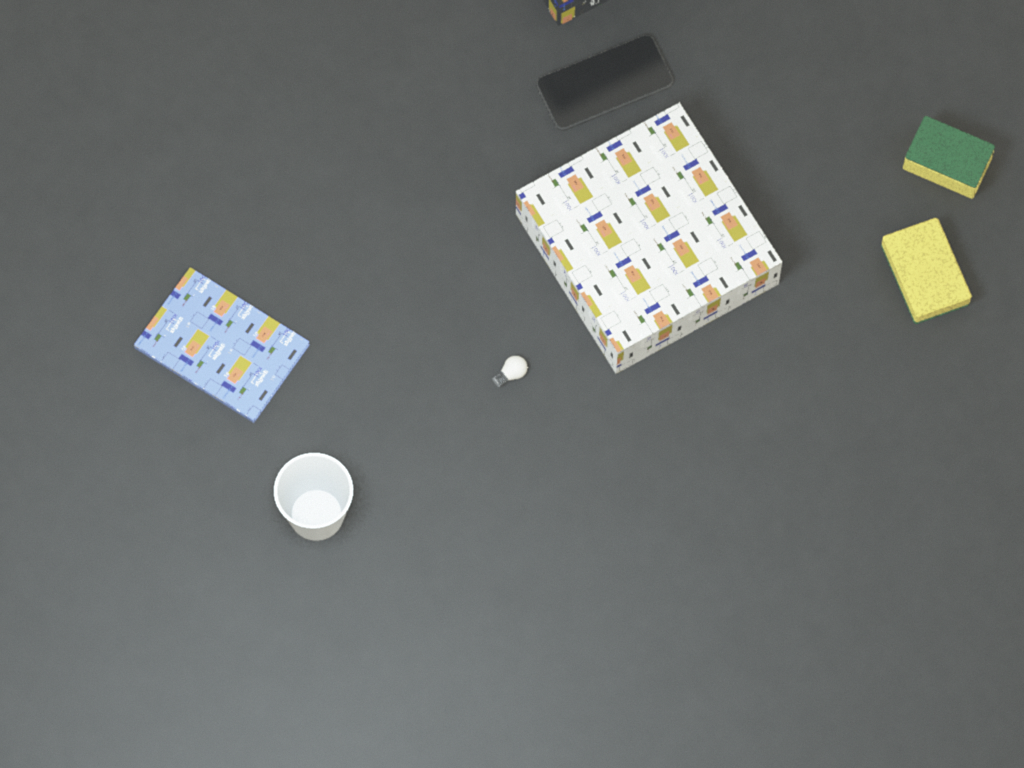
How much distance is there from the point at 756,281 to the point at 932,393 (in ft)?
0.82

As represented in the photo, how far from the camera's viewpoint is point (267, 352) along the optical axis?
5371 millimetres

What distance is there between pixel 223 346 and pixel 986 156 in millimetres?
943

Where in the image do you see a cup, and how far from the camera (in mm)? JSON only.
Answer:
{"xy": [314, 495], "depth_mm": 5319}

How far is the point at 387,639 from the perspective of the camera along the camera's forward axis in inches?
207.30

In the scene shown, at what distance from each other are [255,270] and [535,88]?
412 millimetres

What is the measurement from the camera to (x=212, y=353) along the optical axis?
5371 mm

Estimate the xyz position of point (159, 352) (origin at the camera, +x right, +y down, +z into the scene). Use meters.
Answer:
(-0.419, -0.037, 5.371)

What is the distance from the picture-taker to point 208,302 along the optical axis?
17.690ft

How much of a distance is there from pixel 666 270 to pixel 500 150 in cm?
28.0

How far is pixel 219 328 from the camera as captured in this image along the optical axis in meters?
5.38

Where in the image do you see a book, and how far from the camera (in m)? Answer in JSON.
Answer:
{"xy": [221, 345], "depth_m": 5.374}

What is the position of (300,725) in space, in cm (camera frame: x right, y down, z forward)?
(-24.5, 39.6, 523.1)

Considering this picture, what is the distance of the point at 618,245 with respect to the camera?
534.7 centimetres

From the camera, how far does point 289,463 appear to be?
206.27 inches

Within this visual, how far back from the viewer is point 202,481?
5.33 m
